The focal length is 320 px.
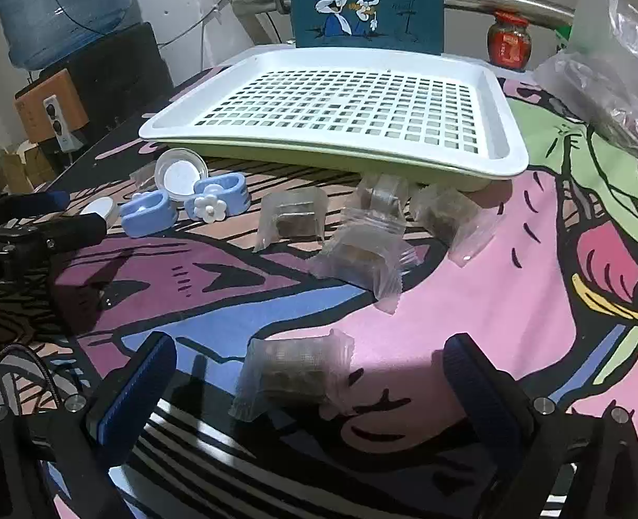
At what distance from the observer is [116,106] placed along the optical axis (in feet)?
1.392

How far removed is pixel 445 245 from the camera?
173mm

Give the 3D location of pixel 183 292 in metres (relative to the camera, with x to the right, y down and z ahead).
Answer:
(-0.075, 0.019, 0.166)

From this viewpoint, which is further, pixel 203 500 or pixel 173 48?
pixel 173 48

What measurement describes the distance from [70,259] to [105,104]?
0.363m

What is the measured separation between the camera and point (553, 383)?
0.362 ft

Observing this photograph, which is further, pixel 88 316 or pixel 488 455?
pixel 88 316

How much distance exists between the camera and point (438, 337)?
13.7cm

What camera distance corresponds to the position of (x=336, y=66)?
361 mm

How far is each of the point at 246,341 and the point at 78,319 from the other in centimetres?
11.6

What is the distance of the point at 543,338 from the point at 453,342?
65 mm

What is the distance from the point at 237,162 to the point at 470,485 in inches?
10.26

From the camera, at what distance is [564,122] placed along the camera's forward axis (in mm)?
270

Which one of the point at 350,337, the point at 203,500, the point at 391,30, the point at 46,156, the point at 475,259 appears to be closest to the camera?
the point at 203,500

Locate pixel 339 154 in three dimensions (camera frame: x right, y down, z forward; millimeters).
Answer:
(13, -63, 187)

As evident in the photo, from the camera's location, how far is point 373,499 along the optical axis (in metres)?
0.094

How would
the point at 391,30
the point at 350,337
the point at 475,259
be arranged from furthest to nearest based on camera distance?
the point at 391,30 → the point at 475,259 → the point at 350,337

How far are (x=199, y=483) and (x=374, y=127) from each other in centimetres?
26.1

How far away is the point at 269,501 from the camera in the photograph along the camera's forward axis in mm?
96

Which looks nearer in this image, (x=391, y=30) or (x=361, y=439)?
(x=361, y=439)

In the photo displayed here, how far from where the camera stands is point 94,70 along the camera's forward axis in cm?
35.3

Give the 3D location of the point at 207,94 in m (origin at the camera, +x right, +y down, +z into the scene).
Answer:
(-0.123, -0.183, 0.308)

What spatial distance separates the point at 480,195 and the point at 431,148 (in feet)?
0.179
